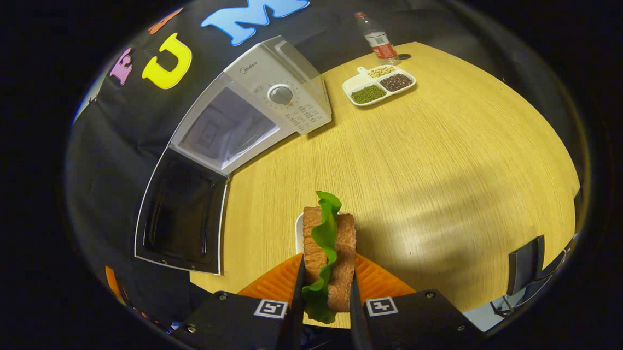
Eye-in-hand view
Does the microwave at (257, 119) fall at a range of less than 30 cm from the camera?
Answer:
No.
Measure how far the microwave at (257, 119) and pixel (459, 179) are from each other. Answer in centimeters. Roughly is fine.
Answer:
Close to 42 cm.
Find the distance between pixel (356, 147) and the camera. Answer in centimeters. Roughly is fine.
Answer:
30 cm, roughly.
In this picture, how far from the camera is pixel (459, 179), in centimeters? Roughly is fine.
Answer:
Pixel (459, 179) sits about 17 cm away.
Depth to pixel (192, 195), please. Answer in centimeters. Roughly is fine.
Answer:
I'd say 40 cm.
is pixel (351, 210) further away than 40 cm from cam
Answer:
No.
